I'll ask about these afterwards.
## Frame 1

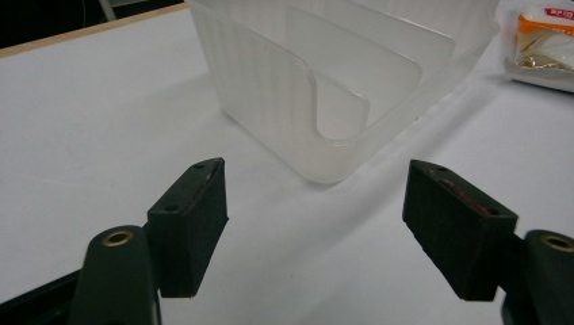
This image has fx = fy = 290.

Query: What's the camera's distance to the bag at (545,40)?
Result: 11.6 in
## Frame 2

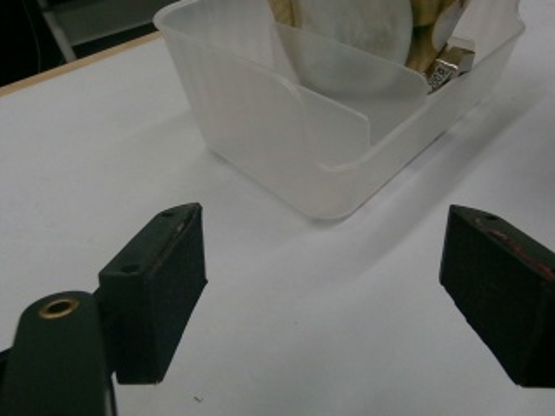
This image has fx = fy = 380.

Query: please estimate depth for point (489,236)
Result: 3.2 in
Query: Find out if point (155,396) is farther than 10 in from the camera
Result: no
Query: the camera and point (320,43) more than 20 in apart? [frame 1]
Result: no
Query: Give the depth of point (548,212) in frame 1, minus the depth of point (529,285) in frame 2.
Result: 4.8 in
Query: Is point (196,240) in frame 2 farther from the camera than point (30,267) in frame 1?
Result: no
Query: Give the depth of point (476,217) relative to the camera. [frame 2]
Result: 3.6 in
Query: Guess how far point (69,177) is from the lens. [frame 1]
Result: 7.9 in
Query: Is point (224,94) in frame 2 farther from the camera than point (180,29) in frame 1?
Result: no
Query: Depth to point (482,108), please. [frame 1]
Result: 10.2 in
